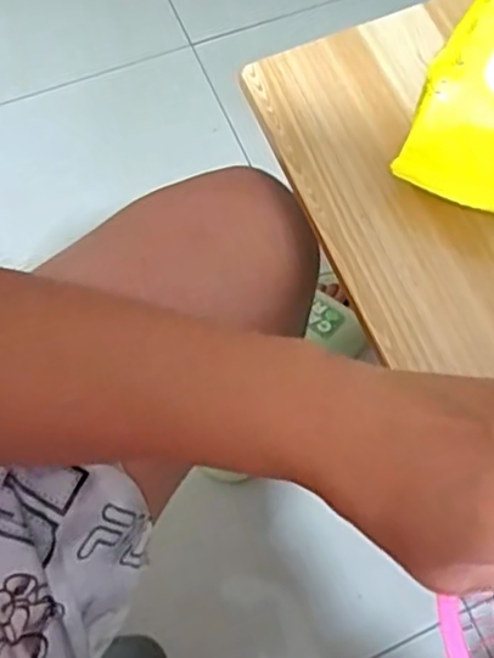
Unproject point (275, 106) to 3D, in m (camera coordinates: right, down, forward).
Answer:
(0.016, -0.124, 0.384)

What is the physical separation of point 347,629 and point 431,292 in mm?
525

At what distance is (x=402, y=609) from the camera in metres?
0.77

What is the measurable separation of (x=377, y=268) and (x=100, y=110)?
80.8 centimetres

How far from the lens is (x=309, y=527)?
0.80m

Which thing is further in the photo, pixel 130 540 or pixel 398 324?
pixel 130 540

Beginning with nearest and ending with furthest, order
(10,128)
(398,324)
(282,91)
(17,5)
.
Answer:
1. (398,324)
2. (282,91)
3. (10,128)
4. (17,5)

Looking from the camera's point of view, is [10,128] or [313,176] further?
[10,128]

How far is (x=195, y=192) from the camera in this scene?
0.38 meters

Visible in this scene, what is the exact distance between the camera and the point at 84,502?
1.192 feet

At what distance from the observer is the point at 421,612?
763 mm

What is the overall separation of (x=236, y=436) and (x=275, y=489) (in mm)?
557

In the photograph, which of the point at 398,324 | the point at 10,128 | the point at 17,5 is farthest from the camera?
the point at 17,5

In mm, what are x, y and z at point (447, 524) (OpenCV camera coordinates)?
(66, 62, 249)

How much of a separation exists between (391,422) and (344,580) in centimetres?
56.8

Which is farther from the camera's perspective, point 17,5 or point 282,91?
point 17,5

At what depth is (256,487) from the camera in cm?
81.1

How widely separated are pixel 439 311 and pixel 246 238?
10.6cm

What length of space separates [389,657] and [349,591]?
0.216 feet

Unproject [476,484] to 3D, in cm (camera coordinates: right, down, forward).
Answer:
(7.5, 4.9, 24.6)

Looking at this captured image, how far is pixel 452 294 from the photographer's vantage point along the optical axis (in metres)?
0.36

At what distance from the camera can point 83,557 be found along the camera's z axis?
376 mm

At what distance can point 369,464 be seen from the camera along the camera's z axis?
0.848ft
